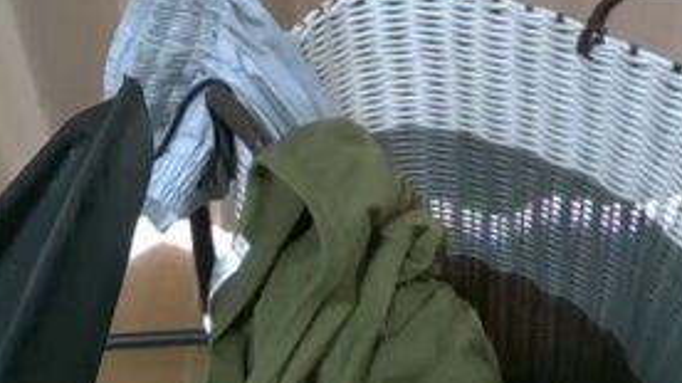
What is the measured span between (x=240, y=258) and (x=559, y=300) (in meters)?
0.43

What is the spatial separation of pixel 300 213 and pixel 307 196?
1.31 inches

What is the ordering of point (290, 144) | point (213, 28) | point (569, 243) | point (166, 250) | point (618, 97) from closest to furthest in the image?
1. point (290, 144)
2. point (213, 28)
3. point (618, 97)
4. point (569, 243)
5. point (166, 250)

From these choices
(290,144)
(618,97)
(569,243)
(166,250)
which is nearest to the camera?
(290,144)

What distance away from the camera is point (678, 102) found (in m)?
0.54

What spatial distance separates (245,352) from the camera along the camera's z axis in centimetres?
41.8

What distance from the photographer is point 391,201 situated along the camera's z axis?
36.6 cm

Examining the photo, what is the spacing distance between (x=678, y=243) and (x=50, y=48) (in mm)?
698

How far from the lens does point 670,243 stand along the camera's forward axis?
23.44 inches

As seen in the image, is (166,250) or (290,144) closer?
(290,144)

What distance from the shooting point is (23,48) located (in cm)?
91.8

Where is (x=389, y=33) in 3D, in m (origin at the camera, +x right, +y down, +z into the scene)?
(0.045, -0.140, 0.713)

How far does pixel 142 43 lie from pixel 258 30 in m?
0.07

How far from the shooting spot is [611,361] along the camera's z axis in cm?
70.3

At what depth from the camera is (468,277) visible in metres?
0.82

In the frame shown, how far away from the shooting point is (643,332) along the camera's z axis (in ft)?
2.15

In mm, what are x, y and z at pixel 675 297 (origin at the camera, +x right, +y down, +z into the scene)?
(255, 81, 599)

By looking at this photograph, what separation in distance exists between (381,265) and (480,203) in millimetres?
430

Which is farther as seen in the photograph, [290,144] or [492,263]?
[492,263]

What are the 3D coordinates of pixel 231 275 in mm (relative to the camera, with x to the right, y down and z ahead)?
(-55, 43, 418)

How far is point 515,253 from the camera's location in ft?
2.54

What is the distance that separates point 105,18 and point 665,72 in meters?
0.61

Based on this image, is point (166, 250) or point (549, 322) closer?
point (549, 322)
